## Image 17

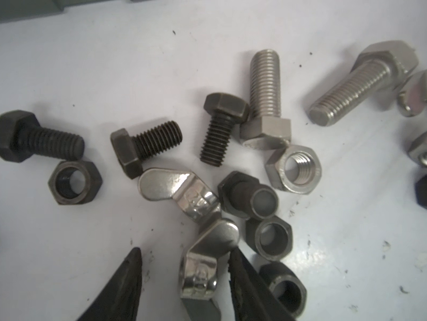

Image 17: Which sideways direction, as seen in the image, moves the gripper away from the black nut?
Right
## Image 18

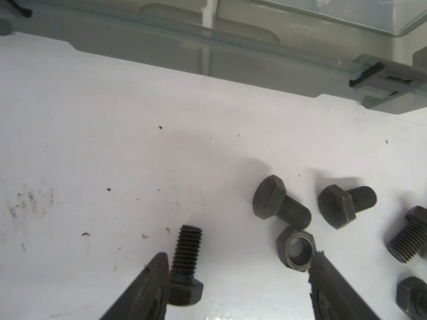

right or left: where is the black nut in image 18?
Right
